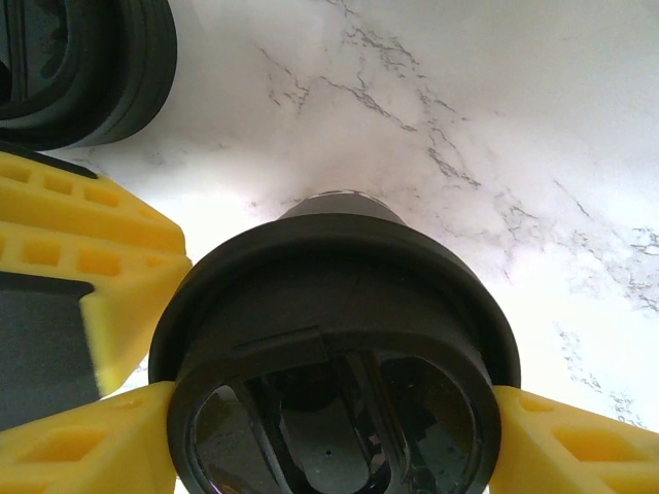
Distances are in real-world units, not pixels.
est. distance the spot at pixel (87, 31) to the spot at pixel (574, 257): 22 cm
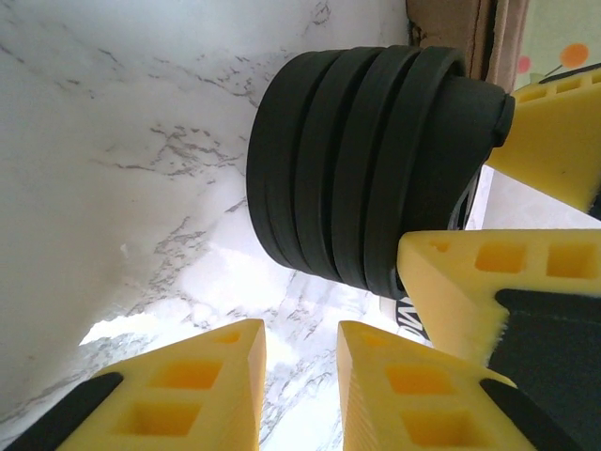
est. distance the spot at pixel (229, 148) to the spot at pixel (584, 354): 10 cm
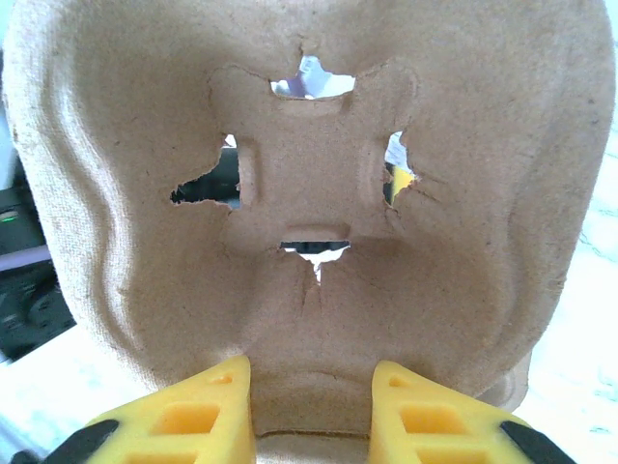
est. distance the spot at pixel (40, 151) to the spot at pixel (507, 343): 10 cm
